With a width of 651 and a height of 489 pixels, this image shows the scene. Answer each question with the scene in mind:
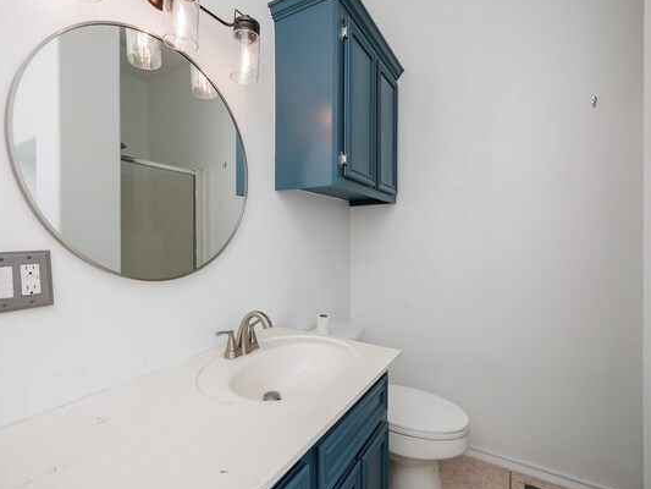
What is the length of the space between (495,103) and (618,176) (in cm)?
67

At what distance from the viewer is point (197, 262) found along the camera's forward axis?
1.07m

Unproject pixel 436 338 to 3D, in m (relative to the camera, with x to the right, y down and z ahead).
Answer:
(0.67, 0.57, 1.94)

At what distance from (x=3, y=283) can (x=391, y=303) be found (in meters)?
1.85

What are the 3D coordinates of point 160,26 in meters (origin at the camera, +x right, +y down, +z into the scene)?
(-0.52, -0.69, 0.95)

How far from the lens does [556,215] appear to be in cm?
166

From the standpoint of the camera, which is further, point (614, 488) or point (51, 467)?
point (614, 488)

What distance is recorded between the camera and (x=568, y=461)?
1.66 meters

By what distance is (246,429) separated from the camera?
65 cm

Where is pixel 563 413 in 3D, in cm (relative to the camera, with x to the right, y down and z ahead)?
(120, 86, 166)

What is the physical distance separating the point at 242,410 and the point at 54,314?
505 millimetres

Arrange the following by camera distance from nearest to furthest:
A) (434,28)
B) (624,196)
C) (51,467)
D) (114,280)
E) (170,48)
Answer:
(51,467), (114,280), (170,48), (624,196), (434,28)

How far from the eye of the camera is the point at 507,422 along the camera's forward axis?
1.78 meters

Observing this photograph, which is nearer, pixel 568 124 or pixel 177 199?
pixel 177 199

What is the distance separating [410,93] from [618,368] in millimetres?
1797

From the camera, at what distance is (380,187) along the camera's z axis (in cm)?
171

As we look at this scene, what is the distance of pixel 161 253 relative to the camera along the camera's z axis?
951 mm

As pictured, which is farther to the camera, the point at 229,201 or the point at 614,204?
the point at 614,204

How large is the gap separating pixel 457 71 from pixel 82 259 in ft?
6.73

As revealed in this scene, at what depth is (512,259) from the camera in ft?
5.74

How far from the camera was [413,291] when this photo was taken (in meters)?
2.00

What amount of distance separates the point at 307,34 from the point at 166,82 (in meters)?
0.68

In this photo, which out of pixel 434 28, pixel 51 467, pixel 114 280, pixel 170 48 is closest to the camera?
pixel 51 467
